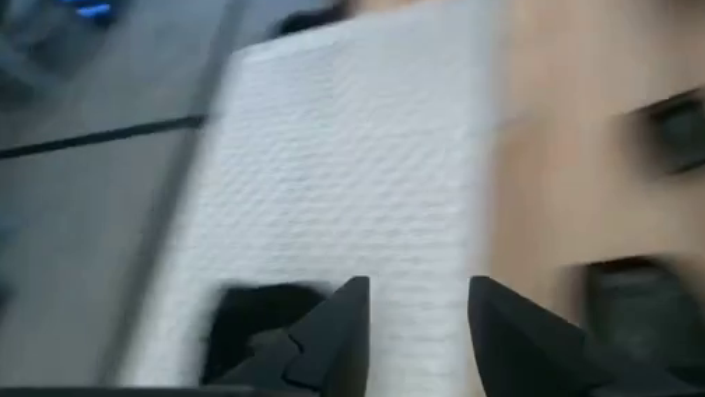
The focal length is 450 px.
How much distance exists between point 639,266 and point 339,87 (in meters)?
0.236

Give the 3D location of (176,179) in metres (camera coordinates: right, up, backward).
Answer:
(-0.760, 0.080, -2.028)

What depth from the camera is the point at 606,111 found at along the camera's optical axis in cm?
36.5

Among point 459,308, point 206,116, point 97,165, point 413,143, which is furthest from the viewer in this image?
point 97,165

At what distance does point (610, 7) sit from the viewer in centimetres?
40.6

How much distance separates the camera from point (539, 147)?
14.95 inches

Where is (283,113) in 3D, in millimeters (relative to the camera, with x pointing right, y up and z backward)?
(-50, 62, -339)

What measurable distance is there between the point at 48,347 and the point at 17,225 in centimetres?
89.0

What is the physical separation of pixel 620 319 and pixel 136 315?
1.856 metres

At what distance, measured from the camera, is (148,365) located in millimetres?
290

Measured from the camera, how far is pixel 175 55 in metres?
2.507

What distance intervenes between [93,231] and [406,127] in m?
2.262

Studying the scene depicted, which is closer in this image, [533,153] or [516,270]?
[516,270]

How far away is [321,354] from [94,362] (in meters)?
2.078

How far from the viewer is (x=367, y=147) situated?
286 millimetres

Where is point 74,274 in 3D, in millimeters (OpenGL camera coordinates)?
(-1241, -344, -2083)

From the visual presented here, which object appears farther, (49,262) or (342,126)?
(49,262)

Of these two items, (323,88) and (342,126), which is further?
(323,88)

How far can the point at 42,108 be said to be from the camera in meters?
3.002

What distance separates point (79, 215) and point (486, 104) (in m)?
2.461

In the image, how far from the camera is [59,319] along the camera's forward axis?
1998mm

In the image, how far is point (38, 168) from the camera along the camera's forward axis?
2.671m

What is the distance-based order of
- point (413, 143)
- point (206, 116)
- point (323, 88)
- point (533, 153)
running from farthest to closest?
point (206, 116) > point (533, 153) > point (323, 88) > point (413, 143)
